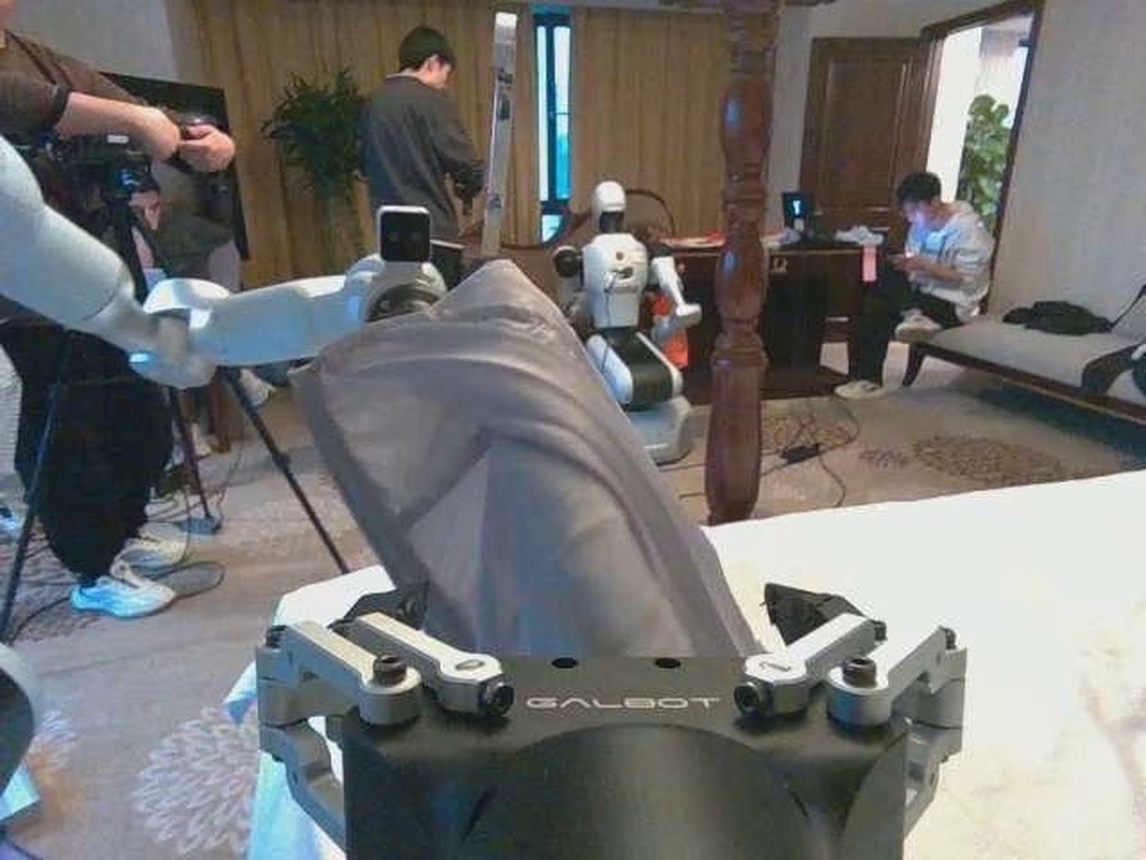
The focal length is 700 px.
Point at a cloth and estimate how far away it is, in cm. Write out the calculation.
Pixel: (960, 246)
Edges: (934, 231), (979, 302)
Span in pixels = √((979 - 934)² + (302 - 231)²) = 84 px
Actual span ≈ 44.3 cm
Distance = focal length · actual span / span in pixels = 700 · 44.3 / 84 = 369.2 cm
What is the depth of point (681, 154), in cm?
523.4
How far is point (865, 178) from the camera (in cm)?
478.8
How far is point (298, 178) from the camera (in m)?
4.48
